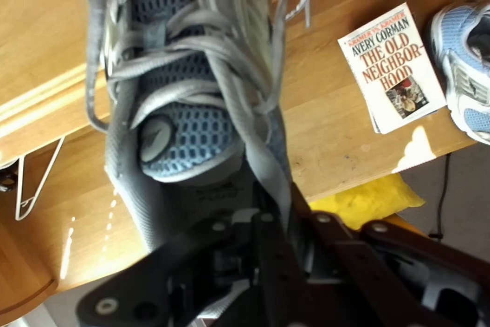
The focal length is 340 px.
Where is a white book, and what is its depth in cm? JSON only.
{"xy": [383, 48], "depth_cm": 54.1}
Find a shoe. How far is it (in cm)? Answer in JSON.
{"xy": [467, 29], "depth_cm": 48.3}
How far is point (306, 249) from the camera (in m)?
0.13
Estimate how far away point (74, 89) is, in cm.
23.9
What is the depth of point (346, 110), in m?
0.62
